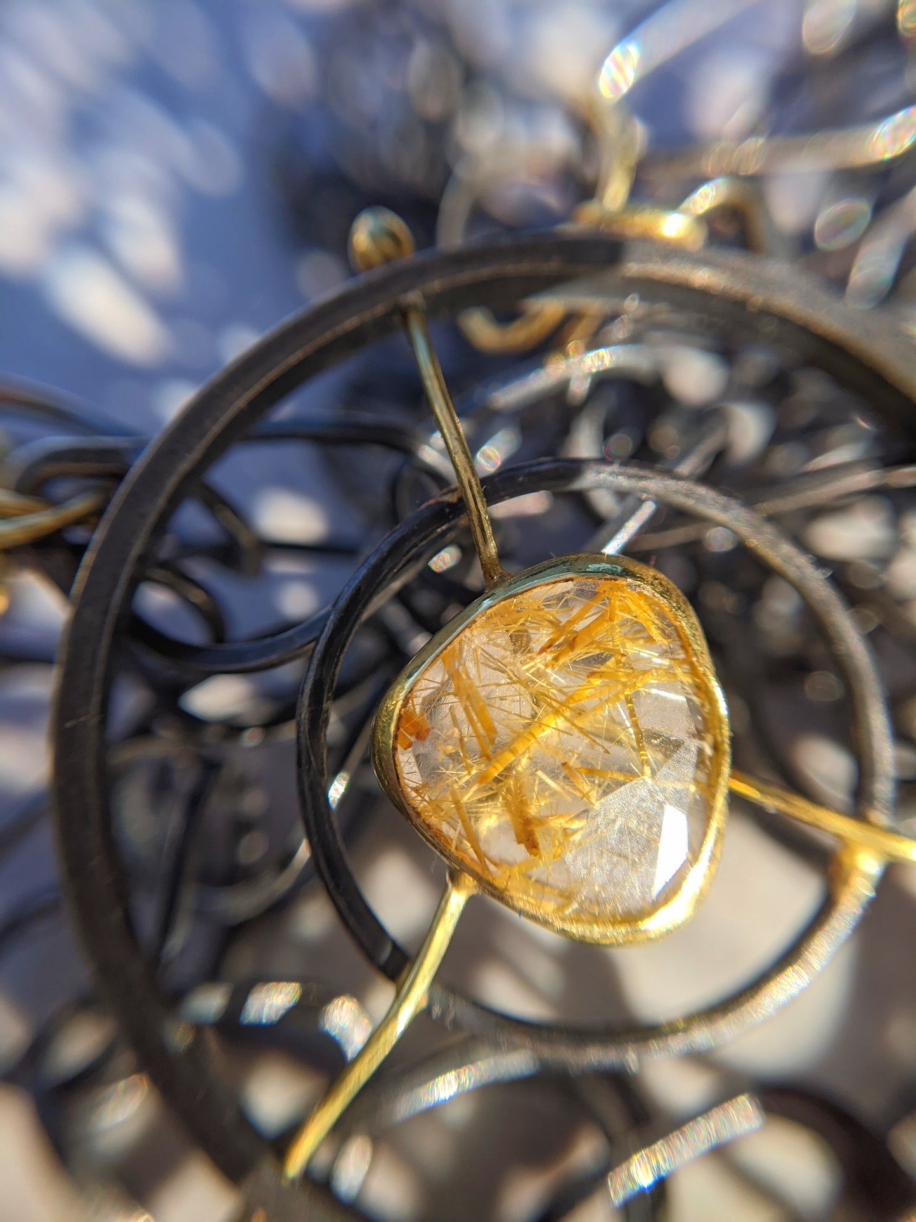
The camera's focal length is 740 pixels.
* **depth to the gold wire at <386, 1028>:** 1.0 in.
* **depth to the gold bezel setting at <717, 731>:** 1.0 in.
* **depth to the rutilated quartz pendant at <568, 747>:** 1.0 in.
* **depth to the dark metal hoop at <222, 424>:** 1.1 in.
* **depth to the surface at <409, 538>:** 1.0 in.
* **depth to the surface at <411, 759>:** 1.0 in.
